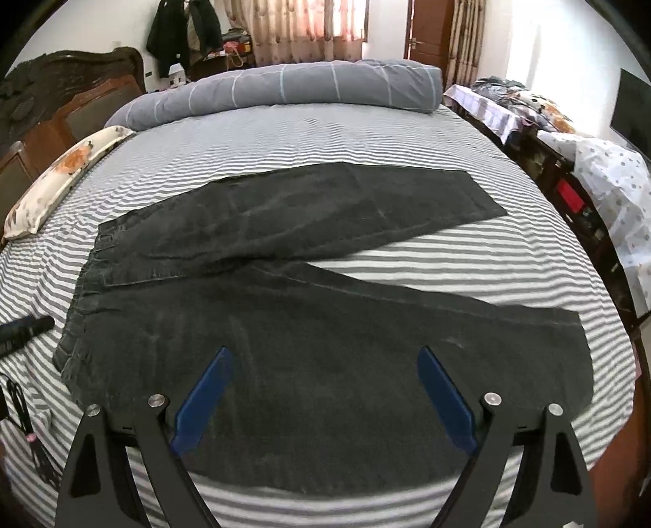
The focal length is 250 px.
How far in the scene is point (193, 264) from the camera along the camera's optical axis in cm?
28.2

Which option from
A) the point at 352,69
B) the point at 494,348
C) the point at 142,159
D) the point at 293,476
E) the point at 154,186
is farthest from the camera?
the point at 352,69

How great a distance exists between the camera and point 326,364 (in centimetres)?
21.7

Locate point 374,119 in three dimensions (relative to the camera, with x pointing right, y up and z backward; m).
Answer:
(0.154, 0.453, -0.685)

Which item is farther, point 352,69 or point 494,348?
point 352,69

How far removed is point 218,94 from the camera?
0.76 meters

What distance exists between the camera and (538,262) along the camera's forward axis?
313mm

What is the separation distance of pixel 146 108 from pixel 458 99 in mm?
2647

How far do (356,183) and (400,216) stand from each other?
99 mm

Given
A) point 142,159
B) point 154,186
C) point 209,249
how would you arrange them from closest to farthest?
point 209,249 → point 154,186 → point 142,159

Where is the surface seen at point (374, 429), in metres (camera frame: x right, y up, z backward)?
(0.043, -0.142, -0.180)

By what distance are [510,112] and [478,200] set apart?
176.6 centimetres

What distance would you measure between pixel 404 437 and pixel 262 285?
0.21m

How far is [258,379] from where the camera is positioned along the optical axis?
0.20m

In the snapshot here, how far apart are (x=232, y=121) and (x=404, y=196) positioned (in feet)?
2.04

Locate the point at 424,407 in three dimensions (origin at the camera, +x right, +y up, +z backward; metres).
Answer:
(0.091, -0.130, -0.190)

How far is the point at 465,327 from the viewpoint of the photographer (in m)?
0.24

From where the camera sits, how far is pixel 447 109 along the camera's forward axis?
991 mm

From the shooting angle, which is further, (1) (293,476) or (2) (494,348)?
(2) (494,348)

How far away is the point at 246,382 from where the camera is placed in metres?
0.20

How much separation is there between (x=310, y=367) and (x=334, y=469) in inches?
3.89

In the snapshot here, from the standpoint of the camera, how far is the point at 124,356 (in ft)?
0.66
